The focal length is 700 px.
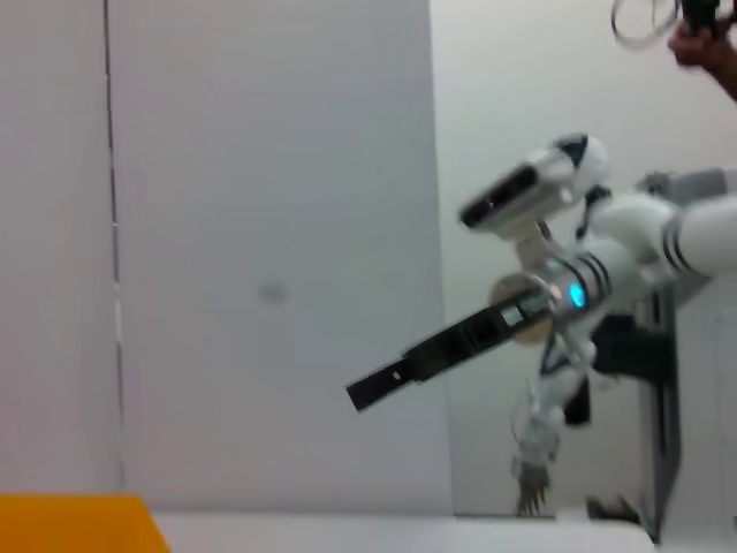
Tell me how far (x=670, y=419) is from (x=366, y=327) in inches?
53.76

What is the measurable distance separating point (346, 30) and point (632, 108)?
1.943 metres

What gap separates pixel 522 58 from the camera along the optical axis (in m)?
2.559

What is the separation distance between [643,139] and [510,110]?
46.7 cm

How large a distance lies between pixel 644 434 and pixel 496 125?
119.0 cm

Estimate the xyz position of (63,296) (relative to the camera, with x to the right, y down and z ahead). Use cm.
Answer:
(-32.2, 1.9, 76.8)

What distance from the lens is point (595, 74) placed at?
250.9cm

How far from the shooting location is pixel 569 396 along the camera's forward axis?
1.921m

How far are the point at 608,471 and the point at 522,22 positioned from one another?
165.3 centimetres

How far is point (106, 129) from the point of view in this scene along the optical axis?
0.866 m

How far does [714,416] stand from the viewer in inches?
70.77

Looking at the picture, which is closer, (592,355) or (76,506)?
(76,506)

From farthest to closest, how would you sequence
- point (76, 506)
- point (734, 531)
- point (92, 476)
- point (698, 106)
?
point (698, 106), point (734, 531), point (92, 476), point (76, 506)

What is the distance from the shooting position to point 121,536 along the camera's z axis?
48.2cm

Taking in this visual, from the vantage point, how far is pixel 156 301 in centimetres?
85.7

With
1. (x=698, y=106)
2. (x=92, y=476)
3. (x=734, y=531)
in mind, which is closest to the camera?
(x=92, y=476)

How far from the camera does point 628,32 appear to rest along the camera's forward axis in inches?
98.86

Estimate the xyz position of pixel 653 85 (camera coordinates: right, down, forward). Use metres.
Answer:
(1.018, -0.675, 2.467)

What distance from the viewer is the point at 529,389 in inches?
81.22

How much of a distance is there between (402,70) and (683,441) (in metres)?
1.423

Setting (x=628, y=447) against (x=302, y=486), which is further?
(x=628, y=447)

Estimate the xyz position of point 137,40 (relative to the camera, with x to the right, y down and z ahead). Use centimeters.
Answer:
(-27.4, -29.3, 86.9)

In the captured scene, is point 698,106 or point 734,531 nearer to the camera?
point 734,531
